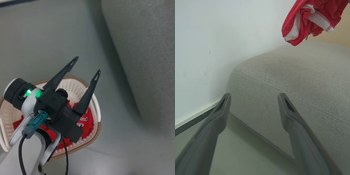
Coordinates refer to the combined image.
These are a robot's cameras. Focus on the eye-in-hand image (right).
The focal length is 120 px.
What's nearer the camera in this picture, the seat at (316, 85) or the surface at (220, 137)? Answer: seat at (316, 85)
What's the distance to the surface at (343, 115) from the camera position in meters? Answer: 0.324
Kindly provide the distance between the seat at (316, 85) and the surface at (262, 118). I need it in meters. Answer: 0.217
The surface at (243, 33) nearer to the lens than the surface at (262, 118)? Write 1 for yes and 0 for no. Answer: 0
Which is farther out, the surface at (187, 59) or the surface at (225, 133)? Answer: surface at (225, 133)
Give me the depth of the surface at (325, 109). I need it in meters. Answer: 0.337
